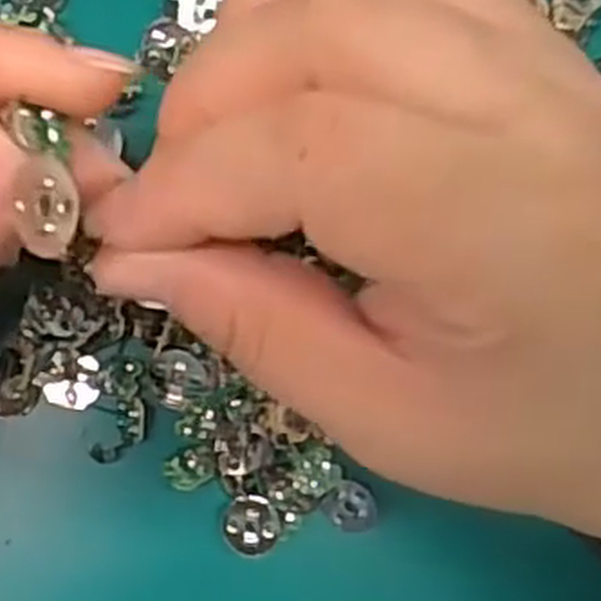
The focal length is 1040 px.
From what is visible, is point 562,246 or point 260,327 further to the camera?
point 260,327

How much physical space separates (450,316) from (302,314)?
0.03m

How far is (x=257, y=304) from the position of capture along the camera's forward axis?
0.17 metres

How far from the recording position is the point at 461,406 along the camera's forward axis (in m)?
0.17

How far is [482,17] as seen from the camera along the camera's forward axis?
160 mm

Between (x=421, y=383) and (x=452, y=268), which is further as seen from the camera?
(x=421, y=383)

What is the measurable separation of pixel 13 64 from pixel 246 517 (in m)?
0.14

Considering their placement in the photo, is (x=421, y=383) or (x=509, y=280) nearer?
(x=509, y=280)

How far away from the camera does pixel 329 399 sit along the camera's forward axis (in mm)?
174

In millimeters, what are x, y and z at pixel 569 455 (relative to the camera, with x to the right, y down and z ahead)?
(43, 25, 168)

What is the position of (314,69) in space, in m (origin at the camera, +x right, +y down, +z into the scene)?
(0.002, -0.033, 0.152)

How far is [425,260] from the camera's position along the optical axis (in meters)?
0.15

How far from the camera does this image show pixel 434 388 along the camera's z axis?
167 mm

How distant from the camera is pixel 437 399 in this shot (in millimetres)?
167

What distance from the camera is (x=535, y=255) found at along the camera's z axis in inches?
5.75

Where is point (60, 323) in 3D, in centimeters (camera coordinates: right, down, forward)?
(-6.0, 0.6, 25.5)

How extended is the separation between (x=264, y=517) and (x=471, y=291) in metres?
0.13

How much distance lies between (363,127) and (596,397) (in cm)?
5.7

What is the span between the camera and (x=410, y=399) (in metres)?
0.17

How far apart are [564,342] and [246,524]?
0.13 meters
